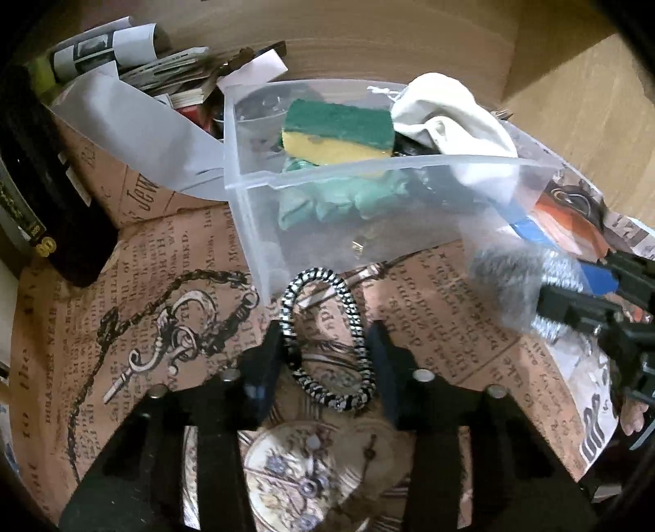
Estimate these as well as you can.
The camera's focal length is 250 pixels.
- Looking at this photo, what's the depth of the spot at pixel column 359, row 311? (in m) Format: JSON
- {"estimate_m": 0.134}
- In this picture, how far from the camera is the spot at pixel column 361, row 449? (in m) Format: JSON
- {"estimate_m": 0.087}
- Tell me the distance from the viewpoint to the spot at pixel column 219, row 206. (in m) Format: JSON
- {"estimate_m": 0.179}
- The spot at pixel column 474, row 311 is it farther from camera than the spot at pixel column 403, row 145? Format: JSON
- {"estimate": false}
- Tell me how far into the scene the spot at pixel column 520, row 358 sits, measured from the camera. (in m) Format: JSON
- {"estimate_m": 0.108}
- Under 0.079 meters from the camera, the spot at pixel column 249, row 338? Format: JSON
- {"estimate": false}
